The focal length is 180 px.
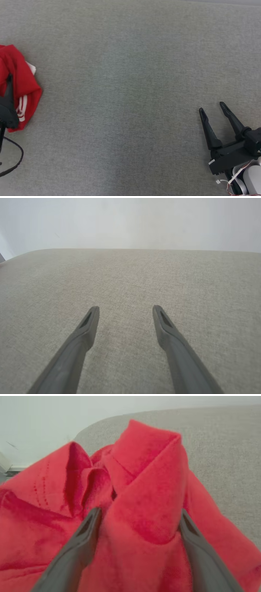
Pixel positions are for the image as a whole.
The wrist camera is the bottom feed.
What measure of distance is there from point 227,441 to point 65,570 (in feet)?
0.82

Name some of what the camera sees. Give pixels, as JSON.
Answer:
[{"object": "garment", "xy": [141, 460]}]

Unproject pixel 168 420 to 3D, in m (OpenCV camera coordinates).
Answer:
(0.067, -0.130, 0.319)

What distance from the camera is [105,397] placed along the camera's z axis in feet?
1.60

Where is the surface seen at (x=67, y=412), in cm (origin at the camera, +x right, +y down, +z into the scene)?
(-19.0, -24.3, 54.4)

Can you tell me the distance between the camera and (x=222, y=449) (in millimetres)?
226

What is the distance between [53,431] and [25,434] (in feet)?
0.39

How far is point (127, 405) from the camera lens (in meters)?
0.49

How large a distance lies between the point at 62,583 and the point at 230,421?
1.027 feet

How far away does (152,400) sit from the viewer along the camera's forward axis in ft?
1.53

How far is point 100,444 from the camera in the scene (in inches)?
12.90

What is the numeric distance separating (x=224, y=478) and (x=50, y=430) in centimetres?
58.8

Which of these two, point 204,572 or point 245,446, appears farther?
point 245,446

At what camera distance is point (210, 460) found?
0.711ft

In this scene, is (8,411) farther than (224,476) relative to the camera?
Yes

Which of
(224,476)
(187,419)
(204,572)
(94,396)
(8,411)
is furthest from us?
(8,411)

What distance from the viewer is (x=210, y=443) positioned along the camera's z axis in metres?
0.24

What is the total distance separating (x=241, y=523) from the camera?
0.504ft
